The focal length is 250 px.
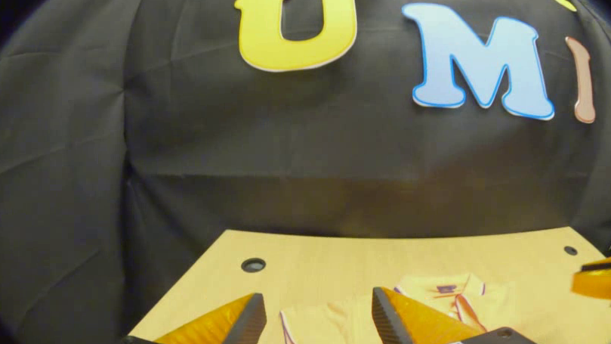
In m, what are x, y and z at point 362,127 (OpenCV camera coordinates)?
(0.134, -0.120, 0.548)

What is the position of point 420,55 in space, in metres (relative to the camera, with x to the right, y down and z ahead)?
(0.278, -0.334, 0.486)

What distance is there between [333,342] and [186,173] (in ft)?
2.11

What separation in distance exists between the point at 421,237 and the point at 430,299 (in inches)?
10.44

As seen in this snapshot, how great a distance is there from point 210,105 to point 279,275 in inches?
21.22

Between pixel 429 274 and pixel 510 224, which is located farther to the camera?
pixel 510 224

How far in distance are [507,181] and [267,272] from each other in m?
0.67

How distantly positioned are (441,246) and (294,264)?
381 mm

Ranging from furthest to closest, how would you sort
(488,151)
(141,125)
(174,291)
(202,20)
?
(141,125), (202,20), (488,151), (174,291)

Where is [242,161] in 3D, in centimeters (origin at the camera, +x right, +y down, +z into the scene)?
(-16.8, -3.4, 63.2)

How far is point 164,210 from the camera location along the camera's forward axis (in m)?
0.73

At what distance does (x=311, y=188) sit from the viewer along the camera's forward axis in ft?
1.99

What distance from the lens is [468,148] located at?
0.49m

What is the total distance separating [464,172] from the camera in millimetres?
506

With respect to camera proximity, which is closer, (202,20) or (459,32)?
(459,32)

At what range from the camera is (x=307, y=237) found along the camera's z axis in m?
0.63

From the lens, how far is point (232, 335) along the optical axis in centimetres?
8.4

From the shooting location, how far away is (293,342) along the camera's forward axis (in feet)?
0.93

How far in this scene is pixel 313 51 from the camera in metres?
0.55

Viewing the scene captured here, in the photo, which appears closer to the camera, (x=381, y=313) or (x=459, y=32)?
(x=381, y=313)

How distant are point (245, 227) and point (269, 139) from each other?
29.9 centimetres

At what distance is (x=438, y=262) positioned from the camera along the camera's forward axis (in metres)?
0.47

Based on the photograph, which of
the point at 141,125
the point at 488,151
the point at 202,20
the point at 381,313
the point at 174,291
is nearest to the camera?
the point at 381,313
